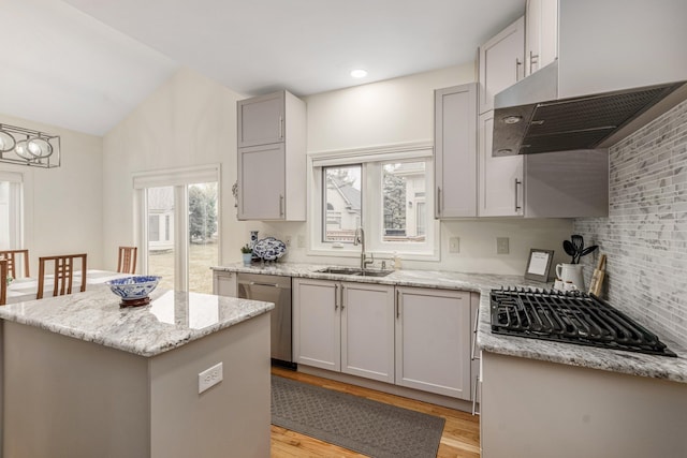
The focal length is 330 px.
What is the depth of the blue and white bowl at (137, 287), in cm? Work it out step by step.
Endpoints: (107, 284), (160, 278)
Actual span ~ 23.9 cm
Apparent span = sqrt((160 - 107)**2 + (284 - 278)**2) = 53 px
Depth = focal length * actual span / apparent span = 330 * 23.9 / 53 = 148.8 cm
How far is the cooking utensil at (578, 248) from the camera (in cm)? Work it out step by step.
Endpoints: (577, 234), (577, 263)
Actual span ~ 19.3 cm
Apparent span = 263 - 234 = 29 px
Depth = focal length * actual span / apparent span = 330 * 19.3 / 29 = 219.6 cm
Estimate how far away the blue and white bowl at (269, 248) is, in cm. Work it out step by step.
Endpoints: (252, 248), (286, 248)
Actual span ~ 36.1 cm
Apparent span = 286 - 252 = 34 px
Depth = focal length * actual span / apparent span = 330 * 36.1 / 34 = 350.4 cm
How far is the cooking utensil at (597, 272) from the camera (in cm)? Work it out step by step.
Endpoints: (601, 253), (596, 296)
Actual span ~ 23.6 cm
Apparent span = sqrt((601 - 596)**2 + (296 - 253)**2) = 43 px
Depth = focal length * actual span / apparent span = 330 * 23.6 / 43 = 181.1 cm
